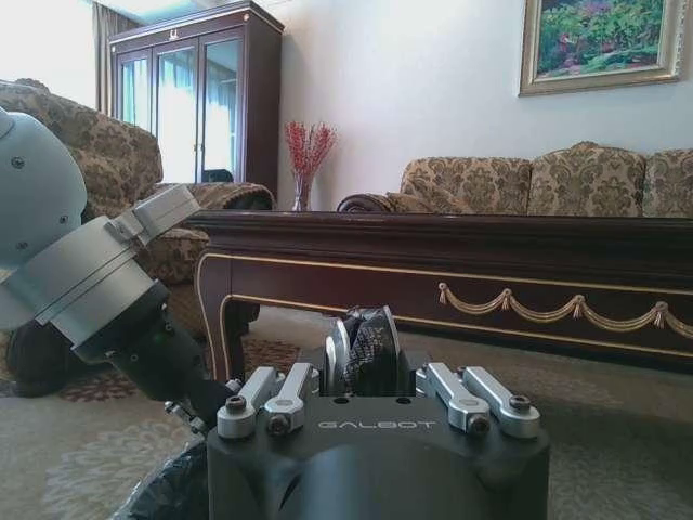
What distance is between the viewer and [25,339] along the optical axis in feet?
3.547

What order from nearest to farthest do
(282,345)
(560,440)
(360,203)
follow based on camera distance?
(560,440), (282,345), (360,203)

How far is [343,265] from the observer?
865 mm

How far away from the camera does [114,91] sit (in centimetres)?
365.3

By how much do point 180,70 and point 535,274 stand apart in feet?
11.358

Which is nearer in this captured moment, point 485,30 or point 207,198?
point 207,198

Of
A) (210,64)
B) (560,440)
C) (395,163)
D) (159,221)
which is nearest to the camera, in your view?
(159,221)

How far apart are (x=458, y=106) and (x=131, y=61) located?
8.985ft

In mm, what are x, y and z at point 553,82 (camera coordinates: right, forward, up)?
(1266, 2507, 1075)

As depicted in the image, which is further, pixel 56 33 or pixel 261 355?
pixel 56 33

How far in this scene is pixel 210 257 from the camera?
1.026m

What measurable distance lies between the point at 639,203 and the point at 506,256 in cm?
185.4

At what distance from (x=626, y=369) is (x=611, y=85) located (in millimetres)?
1685

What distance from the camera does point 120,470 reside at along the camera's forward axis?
2.637 feet

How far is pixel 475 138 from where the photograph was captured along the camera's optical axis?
2.729m

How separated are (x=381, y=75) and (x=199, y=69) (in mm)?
1392

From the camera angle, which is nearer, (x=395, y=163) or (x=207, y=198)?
(x=207, y=198)

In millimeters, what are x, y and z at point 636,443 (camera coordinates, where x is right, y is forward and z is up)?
(700, 998, -429)

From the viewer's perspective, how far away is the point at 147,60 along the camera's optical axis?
344.8 centimetres

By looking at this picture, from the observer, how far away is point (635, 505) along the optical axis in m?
0.762

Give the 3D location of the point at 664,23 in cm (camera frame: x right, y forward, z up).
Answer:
(172.3, 225.0, 128.0)

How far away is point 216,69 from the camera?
3197mm

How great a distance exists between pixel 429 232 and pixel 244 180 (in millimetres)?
2475
